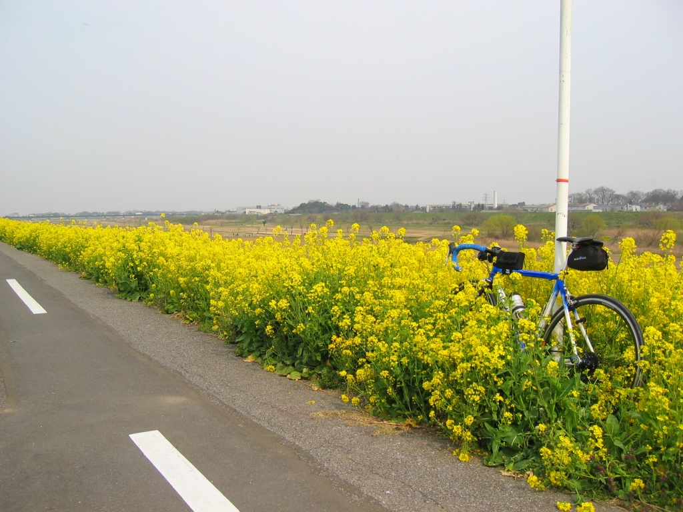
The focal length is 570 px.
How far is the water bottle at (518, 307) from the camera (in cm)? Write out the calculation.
Edges: (516, 293), (518, 318)
Physical size ≈ 23.3 cm
Apparent size = sqrt((518 - 516)^2 + (318 - 293)^2) = 25 px
Depth = focal length * physical size / apparent size = 570 * 23.3 / 25 = 531.2 cm
